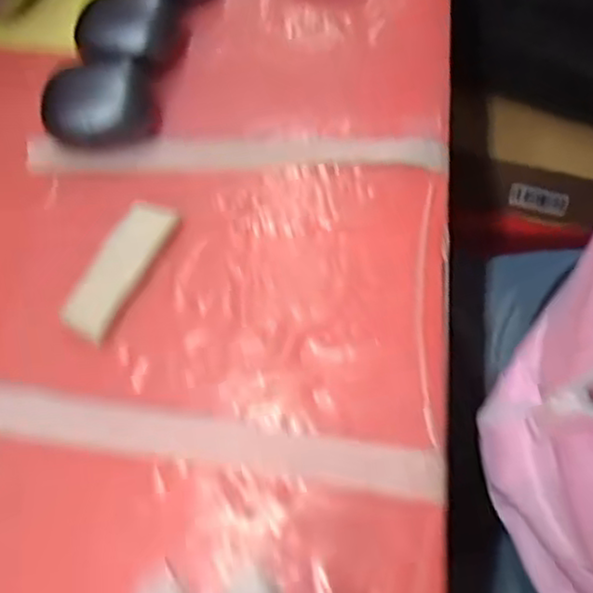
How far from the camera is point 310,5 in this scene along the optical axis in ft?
1.390

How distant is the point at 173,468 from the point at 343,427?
0.072 meters

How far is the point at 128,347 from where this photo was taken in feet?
1.097

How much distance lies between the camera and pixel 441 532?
11.48 inches

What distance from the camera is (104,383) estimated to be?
331 mm

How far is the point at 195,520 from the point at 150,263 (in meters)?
0.118

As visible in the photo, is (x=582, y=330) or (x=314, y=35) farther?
(x=314, y=35)

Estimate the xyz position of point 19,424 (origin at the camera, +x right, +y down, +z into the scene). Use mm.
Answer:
(-119, 54, 327)

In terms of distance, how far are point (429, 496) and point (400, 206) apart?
0.135 m

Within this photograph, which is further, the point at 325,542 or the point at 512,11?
the point at 512,11

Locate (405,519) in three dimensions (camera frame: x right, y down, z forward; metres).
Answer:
(0.044, 0.088, 0.296)

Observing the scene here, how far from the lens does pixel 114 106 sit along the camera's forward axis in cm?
37.7

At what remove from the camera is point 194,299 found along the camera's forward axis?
1.116 feet

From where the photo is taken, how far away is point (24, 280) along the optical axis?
0.355 m

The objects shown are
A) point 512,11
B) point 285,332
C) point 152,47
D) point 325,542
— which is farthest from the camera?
point 512,11

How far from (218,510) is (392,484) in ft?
0.233

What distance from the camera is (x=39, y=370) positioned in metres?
0.336

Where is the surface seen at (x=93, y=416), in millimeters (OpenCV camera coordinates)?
(-87, 51, 324)

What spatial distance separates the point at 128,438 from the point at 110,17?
233mm

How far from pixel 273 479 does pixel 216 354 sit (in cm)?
6.0

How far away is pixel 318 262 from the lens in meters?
0.343

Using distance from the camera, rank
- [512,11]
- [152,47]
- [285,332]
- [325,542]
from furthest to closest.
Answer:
[512,11] > [152,47] > [285,332] > [325,542]

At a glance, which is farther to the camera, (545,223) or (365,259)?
(545,223)
